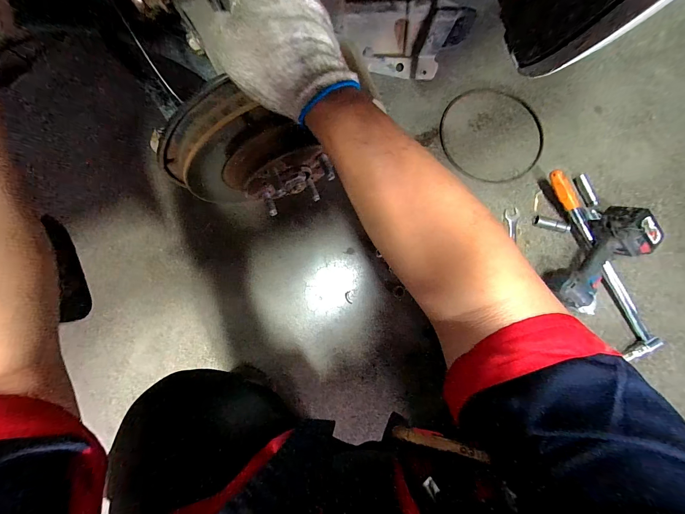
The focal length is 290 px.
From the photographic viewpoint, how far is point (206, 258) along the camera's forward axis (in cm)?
72.5

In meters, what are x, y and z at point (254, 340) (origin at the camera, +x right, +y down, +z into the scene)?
(-0.214, 0.203, 0.702)

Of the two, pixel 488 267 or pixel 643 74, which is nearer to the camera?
pixel 488 267

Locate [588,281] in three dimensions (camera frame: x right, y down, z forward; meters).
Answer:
(0.534, 0.053, 0.629)

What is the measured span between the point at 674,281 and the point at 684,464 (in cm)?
86.0

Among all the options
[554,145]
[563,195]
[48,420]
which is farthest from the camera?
[554,145]

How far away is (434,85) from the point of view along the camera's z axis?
0.723 meters

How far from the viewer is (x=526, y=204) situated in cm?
70.5

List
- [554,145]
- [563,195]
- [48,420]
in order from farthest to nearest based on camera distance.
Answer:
[554,145], [563,195], [48,420]

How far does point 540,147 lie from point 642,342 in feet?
1.652

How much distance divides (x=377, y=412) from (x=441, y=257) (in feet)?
1.967

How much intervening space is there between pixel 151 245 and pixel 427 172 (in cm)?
74.2

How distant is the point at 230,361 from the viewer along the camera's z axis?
0.701 metres

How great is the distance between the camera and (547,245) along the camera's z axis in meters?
0.691

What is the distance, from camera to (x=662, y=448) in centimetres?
14.3

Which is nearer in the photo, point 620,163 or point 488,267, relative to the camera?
point 488,267

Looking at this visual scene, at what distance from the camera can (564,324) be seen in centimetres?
19.2

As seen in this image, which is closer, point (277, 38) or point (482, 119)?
point (277, 38)

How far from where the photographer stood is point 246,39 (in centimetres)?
21.5

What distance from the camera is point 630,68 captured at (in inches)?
28.07

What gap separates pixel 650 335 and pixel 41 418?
1.009m

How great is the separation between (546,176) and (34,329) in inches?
35.27

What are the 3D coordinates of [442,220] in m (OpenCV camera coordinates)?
(0.074, -0.027, 0.215)
